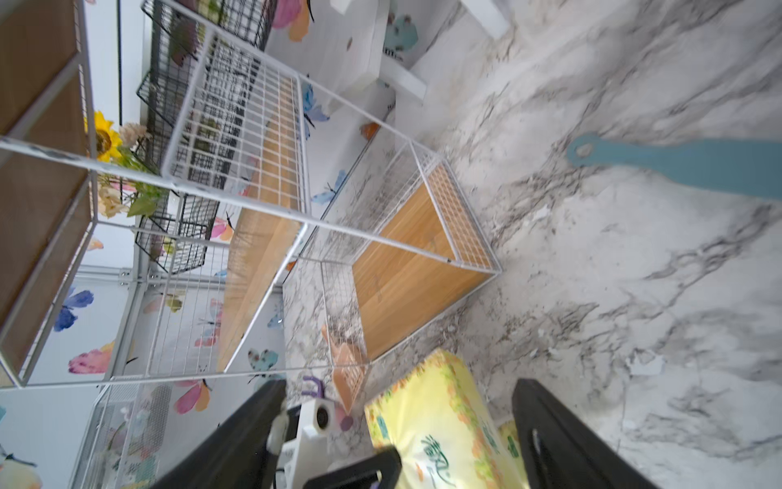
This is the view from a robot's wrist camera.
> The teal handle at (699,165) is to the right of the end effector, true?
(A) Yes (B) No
(A) Yes
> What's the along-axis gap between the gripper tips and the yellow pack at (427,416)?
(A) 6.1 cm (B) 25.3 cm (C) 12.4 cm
(A) 6.1 cm
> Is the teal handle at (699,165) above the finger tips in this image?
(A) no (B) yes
(B) yes
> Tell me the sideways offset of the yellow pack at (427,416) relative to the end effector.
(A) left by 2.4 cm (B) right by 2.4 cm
(B) right by 2.4 cm
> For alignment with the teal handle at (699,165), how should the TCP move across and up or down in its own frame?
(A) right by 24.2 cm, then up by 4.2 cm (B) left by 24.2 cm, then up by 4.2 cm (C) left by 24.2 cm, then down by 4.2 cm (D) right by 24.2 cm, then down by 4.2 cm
(A) right by 24.2 cm, then up by 4.2 cm
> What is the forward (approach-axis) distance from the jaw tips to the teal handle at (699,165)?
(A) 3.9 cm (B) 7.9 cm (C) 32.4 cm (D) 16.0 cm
(D) 16.0 cm
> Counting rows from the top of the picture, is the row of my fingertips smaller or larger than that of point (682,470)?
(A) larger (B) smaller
(B) smaller
